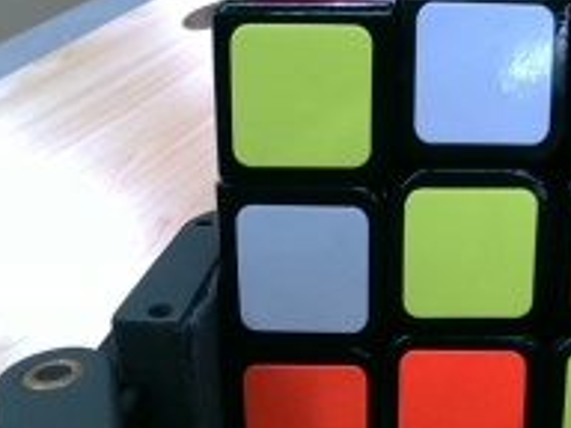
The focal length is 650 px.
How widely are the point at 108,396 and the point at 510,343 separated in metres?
0.047

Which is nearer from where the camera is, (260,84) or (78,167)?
(260,84)

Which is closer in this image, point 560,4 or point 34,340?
point 560,4

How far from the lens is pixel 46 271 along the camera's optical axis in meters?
0.292

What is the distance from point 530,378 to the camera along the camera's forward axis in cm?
7.8

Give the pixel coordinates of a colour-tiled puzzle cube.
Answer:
[471, 245]

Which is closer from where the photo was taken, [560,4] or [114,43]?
[560,4]

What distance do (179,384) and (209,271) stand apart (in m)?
0.017

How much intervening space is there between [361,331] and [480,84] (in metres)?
0.034

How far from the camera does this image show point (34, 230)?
1.049 ft

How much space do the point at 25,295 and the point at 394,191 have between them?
0.239 meters

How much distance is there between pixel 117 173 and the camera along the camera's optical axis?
0.341 metres

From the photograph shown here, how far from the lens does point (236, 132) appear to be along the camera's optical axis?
0.265 ft

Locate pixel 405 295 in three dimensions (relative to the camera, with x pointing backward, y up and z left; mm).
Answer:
(-80, -10, -15)

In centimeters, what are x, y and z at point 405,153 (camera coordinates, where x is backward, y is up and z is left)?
(-7.8, 0.7, -1.5)

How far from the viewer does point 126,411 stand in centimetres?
7.2

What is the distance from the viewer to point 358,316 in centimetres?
8.1

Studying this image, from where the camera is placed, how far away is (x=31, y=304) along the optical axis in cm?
27.7
